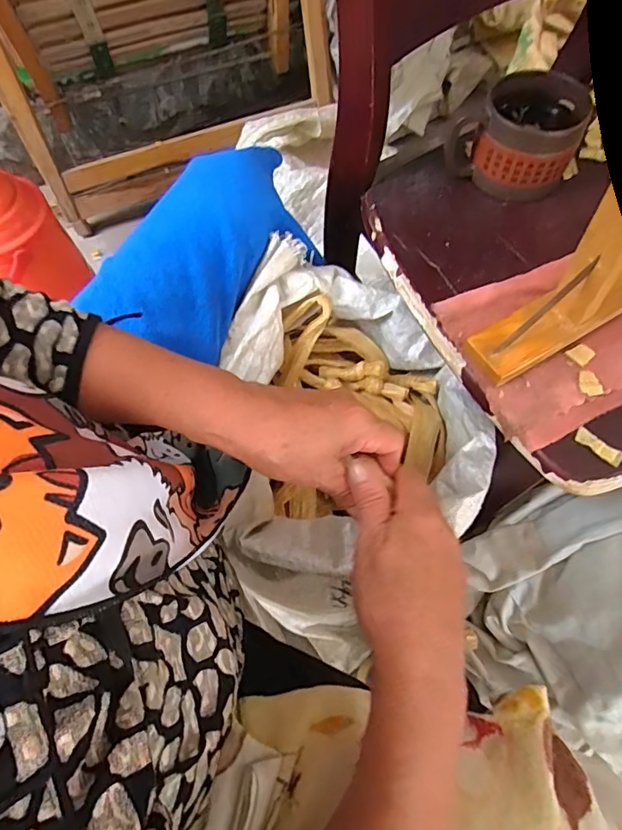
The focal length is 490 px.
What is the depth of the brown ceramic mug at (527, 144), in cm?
49.2
